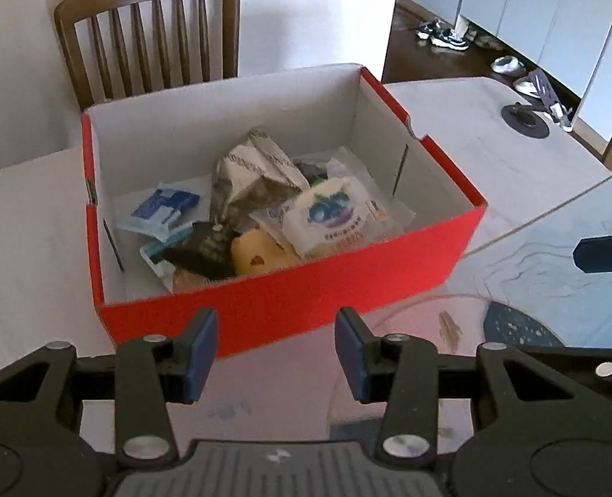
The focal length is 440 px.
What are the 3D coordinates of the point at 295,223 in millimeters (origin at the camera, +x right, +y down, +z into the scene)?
(-8, -18, 325)

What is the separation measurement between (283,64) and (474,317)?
1.085 metres

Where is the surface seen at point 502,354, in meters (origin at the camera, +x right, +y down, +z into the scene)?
(0.044, 0.024, 0.091)

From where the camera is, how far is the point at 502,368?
85mm

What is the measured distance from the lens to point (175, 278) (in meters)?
0.355

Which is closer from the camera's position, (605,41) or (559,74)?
(605,41)

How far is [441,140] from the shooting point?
0.535 m

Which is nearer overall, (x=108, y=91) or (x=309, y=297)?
(x=309, y=297)

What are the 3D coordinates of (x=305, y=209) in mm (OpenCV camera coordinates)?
(0, -29, 327)

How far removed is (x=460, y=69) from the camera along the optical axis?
7.506 ft

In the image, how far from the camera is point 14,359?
0.996 feet

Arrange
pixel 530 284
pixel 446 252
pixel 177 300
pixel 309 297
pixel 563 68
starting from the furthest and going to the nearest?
pixel 563 68, pixel 530 284, pixel 446 252, pixel 309 297, pixel 177 300

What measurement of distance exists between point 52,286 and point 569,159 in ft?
2.156

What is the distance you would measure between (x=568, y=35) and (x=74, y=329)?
2.399 metres

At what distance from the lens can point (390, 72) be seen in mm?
2214

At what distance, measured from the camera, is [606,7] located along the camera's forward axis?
149.4 cm

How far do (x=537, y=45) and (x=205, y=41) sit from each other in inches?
74.55

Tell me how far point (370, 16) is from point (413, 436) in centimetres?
141.2

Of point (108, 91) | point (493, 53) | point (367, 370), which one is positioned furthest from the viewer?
point (493, 53)

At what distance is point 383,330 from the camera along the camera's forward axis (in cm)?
36.3

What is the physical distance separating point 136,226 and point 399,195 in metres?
0.247

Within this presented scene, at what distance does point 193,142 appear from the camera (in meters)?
0.413

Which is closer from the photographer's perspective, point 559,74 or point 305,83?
point 305,83
